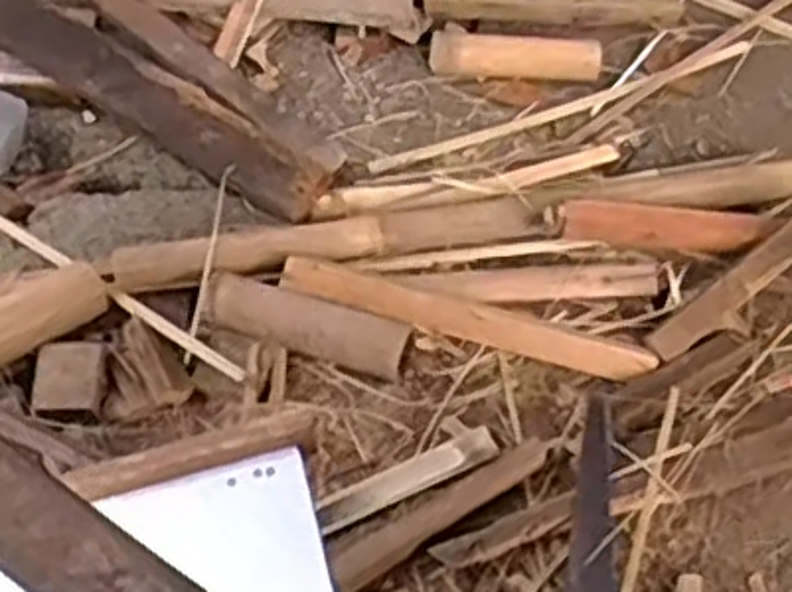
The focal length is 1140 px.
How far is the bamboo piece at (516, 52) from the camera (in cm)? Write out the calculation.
Edges: (428, 52), (603, 64)
Actual size ≈ 19.4 cm
Apparent size = √((603 − 428)² + (64 − 52)²) = 175 px
Distance from the camera = focal length × actual size ÷ apparent size = 1140 × 19.4 ÷ 175 = 126.4 cm
